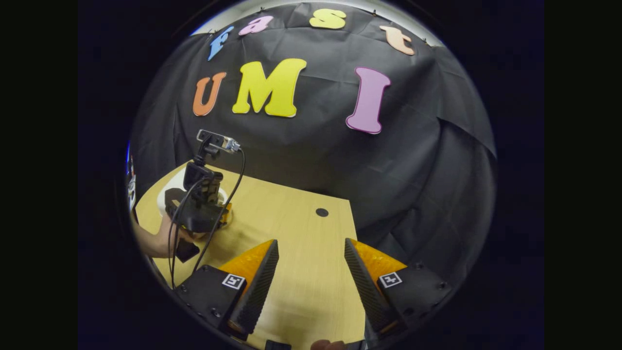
(1) What's the camera's distance to the surface at x=355, y=152?
Solution: Approx. 0.720 m
(2) I'm trying to figure out if the surface at x=408, y=281 or the surface at x=364, y=120 is closer to the camera. Which?
Solution: The surface at x=408, y=281
(3) From the viewpoint of this shot, is the surface at x=311, y=170 under 2 m away?
Solution: Yep
(4) What's the difference between how far the surface at x=256, y=90 is and how far the surface at x=250, y=272 is from the camera?
Solution: Approx. 0.515 m
